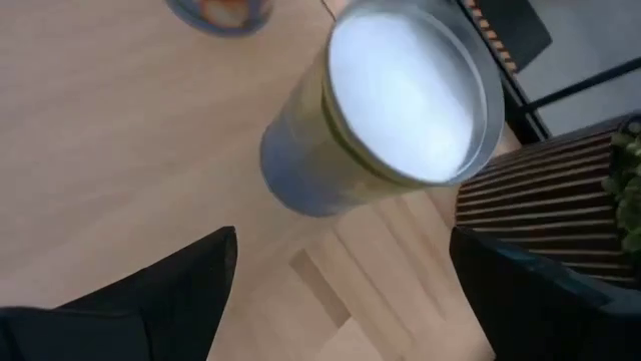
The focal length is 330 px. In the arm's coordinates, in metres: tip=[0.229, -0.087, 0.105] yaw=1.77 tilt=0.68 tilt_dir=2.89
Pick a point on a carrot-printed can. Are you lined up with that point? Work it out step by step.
Carrot-printed can: pixel (221, 16)
Spot straight below the gripper: (293, 246)
Offset right in the picture ≈ -0.048 m
Offset up in the picture ≈ 0.115 m
Picture right, in the arm's axes = (cos(yaw), sin(yaw)) = (cos(1.77), sin(1.77)) = (-0.198, 0.980)
Picture up, in the arm's axes = (-sin(yaw), cos(yaw)) = (-0.980, -0.198)
Move = offset right · picture right + offset up · picture up = -0.048 · (-0.198, 0.980) + 0.115 · (-0.980, -0.198) = (-0.103, -0.070) m
New position = tip + move = (0.229, -0.087) + (-0.103, -0.070) = (0.126, -0.157) m
Length of the move = √((-0.103)² + (-0.070)²) = 0.125 m
Lined up (within 0.02 m)? 0.125 ≥ 0.02, so no
